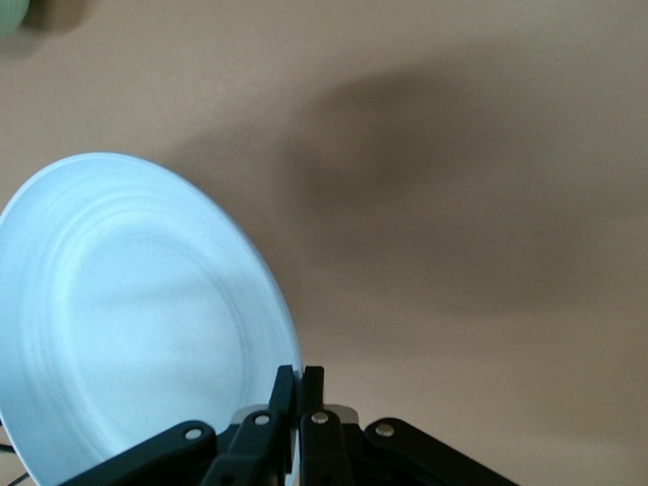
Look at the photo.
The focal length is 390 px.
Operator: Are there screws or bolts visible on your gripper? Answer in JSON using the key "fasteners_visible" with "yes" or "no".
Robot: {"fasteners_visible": "yes"}
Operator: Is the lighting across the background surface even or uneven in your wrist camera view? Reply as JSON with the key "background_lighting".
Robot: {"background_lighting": "uneven"}
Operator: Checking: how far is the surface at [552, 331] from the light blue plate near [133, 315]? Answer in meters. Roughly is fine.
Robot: 0.30 meters
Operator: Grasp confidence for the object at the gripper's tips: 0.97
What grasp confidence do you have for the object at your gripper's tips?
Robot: The grasp confidence is 0.97.
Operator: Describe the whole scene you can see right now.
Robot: A round, pale blue plate is at the left, with its edge at the tips of my black gripper jaws. Behind it is a plain beige surface with soft, dark shadows across it. A bit of a greenish object shows in the top left corner, and some thin dark wires are at the lower left edge.
